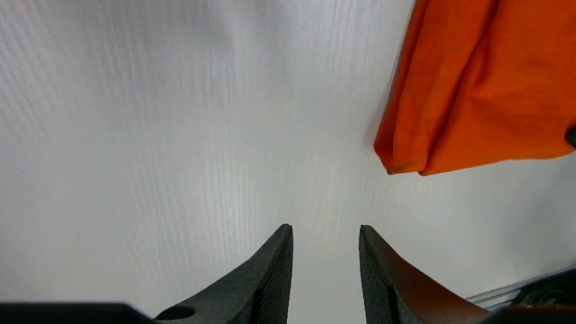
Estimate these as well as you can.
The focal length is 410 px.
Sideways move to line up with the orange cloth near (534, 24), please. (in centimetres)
Roughly 10 centimetres right.
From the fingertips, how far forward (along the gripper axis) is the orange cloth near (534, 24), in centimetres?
About 10 centimetres along the axis.
